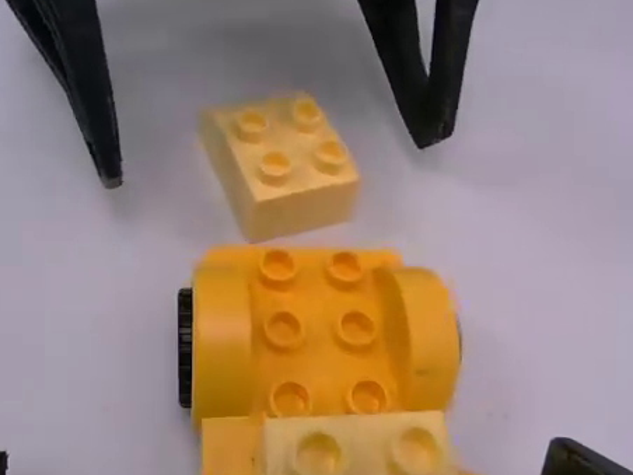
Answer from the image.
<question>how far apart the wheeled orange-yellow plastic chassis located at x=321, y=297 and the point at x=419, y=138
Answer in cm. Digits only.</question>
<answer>7.8</answer>
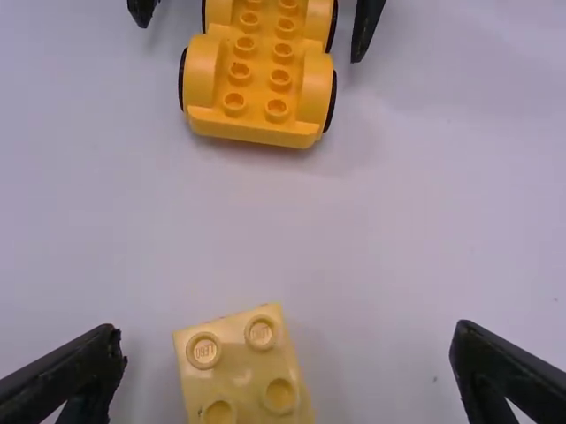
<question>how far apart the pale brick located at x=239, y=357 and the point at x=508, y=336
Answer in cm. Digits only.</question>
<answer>10.1</answer>
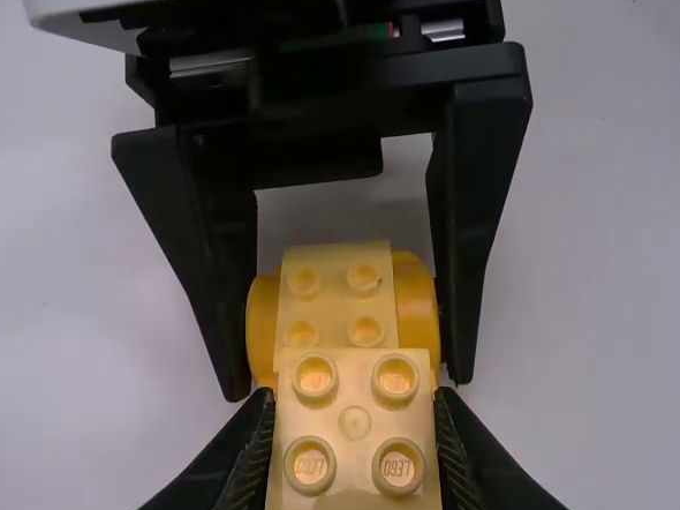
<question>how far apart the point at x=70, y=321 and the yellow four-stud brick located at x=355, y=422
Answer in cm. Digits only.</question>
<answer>13.9</answer>
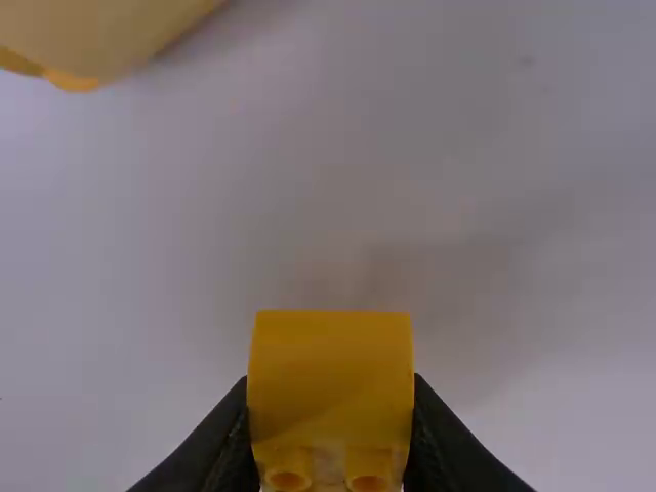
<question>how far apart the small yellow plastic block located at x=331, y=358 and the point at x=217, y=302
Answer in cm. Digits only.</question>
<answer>5.0</answer>
